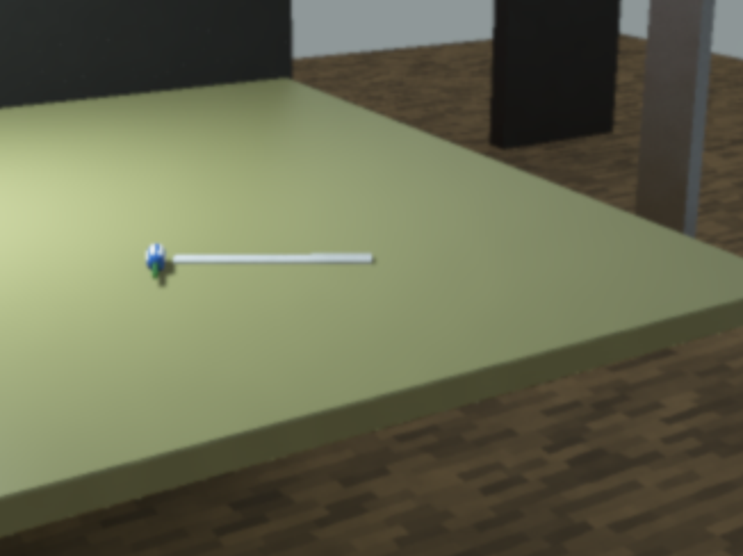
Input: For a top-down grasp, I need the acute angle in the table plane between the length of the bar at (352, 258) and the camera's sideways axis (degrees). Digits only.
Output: 1
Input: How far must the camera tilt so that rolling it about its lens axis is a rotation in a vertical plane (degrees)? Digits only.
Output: 21
